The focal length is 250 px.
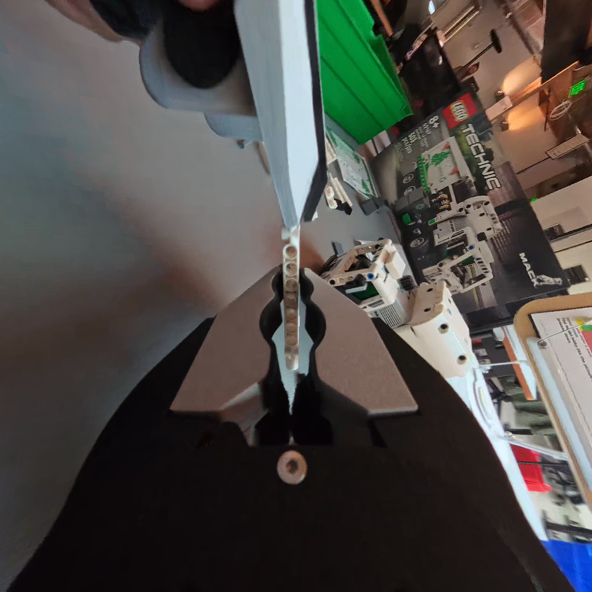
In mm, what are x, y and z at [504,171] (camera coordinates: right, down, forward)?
(325, -194, 386)

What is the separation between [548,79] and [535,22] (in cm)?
97.5

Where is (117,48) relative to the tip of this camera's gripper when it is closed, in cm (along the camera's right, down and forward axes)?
(-12.7, -16.1, 2.5)

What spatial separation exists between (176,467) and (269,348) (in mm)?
39

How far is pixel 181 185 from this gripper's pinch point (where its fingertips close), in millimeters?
108

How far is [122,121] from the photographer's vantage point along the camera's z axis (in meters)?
0.162

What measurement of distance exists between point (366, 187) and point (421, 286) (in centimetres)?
29.6

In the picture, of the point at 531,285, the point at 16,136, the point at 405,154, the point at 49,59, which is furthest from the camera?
the point at 405,154

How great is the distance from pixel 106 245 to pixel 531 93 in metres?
7.517

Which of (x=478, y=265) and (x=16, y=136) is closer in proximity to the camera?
(x=16, y=136)

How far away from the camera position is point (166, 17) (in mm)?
77

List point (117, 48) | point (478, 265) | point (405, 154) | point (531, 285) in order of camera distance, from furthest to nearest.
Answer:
point (405, 154) > point (478, 265) > point (531, 285) > point (117, 48)

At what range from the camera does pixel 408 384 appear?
0.070 metres

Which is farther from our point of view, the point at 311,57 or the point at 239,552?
the point at 311,57

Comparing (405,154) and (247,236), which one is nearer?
(247,236)

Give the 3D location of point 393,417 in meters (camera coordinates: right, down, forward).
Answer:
(0.024, 0.031, 0.062)

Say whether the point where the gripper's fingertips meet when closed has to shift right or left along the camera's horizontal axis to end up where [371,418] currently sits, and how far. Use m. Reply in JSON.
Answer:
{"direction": "right", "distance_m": 0.020}

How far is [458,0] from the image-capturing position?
15.628 ft

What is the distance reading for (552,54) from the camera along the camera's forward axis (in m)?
4.210

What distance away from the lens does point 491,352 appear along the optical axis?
154.5cm

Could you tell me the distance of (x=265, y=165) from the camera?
26.0 centimetres

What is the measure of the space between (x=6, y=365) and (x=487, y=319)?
1563 mm

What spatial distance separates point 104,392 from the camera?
114 millimetres

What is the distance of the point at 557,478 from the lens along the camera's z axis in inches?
162.41

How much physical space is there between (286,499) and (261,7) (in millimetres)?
112

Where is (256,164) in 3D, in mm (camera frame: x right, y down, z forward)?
(-40, -132, 250)

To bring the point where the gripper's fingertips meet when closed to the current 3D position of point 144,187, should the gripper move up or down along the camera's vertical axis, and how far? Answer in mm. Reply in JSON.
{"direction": "up", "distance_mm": 55}
